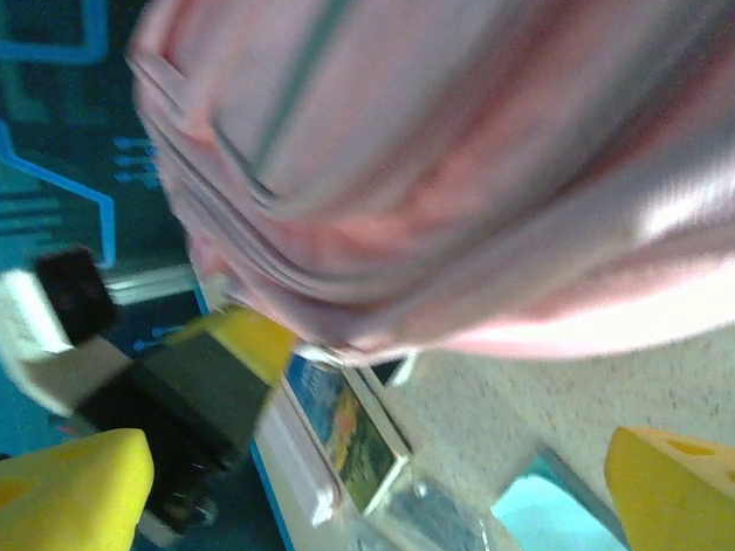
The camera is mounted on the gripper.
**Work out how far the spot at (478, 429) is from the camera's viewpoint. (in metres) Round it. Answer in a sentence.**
The camera is separated from the spot at (478, 429) by 0.34 metres.

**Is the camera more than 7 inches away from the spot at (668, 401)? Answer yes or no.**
yes

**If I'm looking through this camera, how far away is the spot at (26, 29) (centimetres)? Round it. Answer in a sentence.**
From where the picture was taken, the spot at (26, 29) is about 44 centimetres away.

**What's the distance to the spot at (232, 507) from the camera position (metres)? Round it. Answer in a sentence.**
From where the picture was taken, the spot at (232, 507) is about 0.85 metres away.

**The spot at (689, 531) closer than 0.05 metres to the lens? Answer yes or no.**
no

